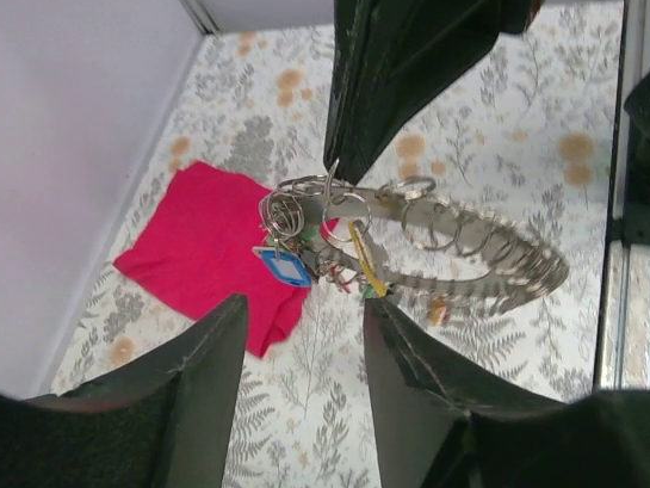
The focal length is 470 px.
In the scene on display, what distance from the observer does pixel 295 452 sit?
52.8 centimetres

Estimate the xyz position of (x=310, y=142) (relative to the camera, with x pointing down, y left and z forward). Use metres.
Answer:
(-0.155, 0.022, 0.710)

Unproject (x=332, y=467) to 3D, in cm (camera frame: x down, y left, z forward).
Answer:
(24.7, -0.8, 50.9)

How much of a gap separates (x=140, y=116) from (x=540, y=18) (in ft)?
2.190

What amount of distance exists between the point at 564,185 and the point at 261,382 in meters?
0.437

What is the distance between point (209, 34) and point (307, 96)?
33.9 cm

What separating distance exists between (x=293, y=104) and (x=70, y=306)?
488 mm

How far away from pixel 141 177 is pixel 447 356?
81.2 centimetres

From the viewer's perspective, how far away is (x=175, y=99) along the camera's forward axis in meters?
0.864

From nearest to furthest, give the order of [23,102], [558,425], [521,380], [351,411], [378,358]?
[558,425] → [378,358] → [521,380] → [351,411] → [23,102]

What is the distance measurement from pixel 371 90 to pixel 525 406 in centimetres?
10.7

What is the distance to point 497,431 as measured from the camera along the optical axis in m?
0.045

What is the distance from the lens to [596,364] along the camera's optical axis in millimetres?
472

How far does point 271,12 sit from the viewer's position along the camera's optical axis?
2.878ft

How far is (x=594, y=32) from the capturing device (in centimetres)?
62.4

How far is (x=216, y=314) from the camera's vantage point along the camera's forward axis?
0.396 feet

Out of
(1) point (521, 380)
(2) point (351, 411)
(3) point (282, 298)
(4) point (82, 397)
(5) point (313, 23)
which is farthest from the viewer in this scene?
(5) point (313, 23)

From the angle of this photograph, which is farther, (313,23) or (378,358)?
(313,23)

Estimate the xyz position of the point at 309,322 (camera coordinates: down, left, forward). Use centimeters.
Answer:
(10.0, 2.0, 58.9)

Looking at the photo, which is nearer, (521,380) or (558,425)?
(558,425)

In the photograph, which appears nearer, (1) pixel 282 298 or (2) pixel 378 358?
(2) pixel 378 358

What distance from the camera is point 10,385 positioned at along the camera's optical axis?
663 millimetres

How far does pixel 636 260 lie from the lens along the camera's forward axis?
0.495 meters
